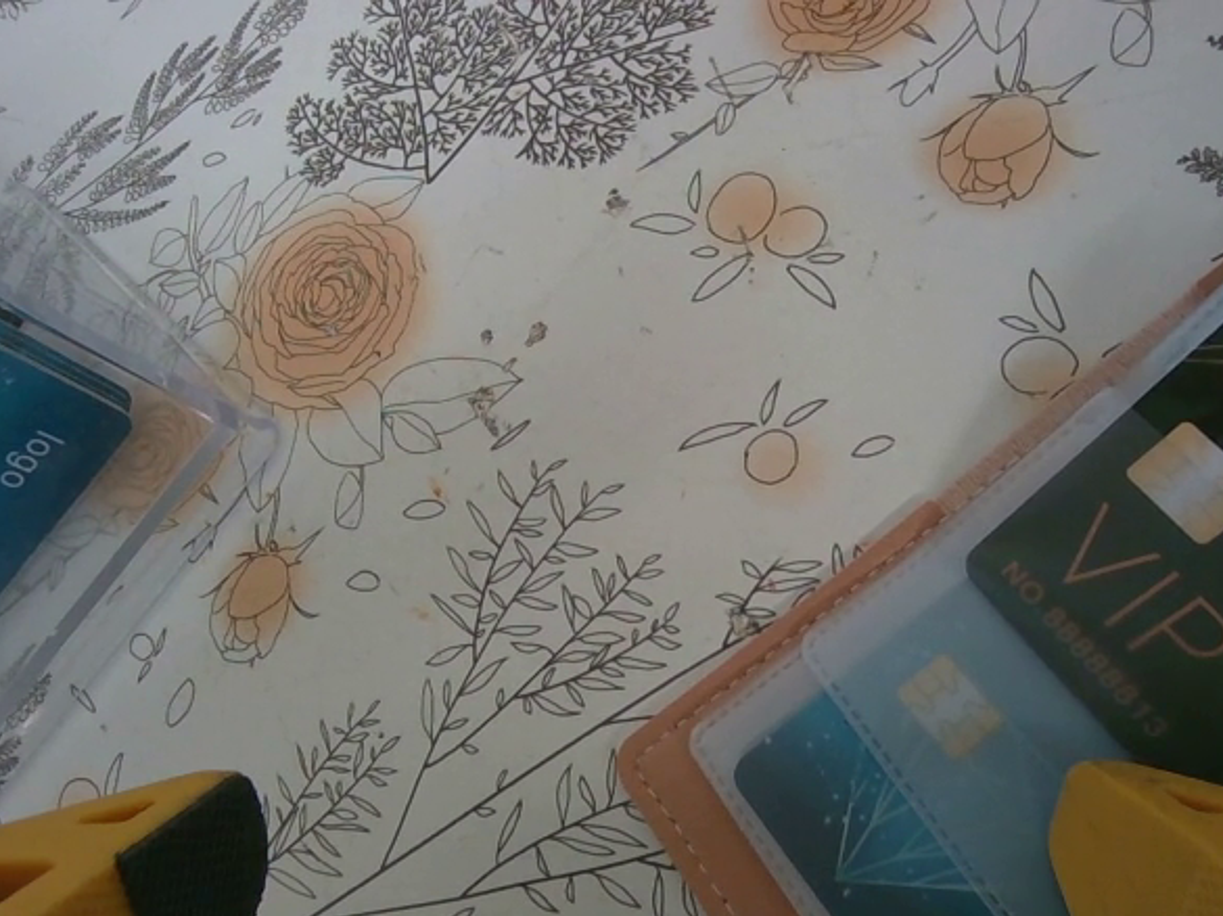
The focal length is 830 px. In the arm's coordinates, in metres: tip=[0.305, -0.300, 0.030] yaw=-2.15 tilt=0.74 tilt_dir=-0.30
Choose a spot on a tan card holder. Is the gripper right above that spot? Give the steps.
Tan card holder: pixel (690, 818)
Where the gripper would land: (694, 794)
Error right in the picture ~ -0.001 m
Error up in the picture ~ -0.003 m
Picture right, in the arm's axes = (cos(yaw), sin(yaw)) = (cos(-2.15), sin(-2.15)) = (-0.547, -0.837)
Picture up, in the arm's axes = (-sin(yaw), cos(yaw)) = (0.837, -0.547)
Move = error right * picture right + error up * picture up = -0.001 * (-0.547, -0.837) + (-0.003) * (0.837, -0.547) = (-0.002, 0.002) m
Goal = tip + move = (0.305, -0.300) + (-0.002, 0.002) = (0.303, -0.298) m
Length of the move = sqrt((-0.002)**2 + 0.002**2) = 0.003 m
Lined up (within 0.02 m)? 0.003 < 0.02, so yes
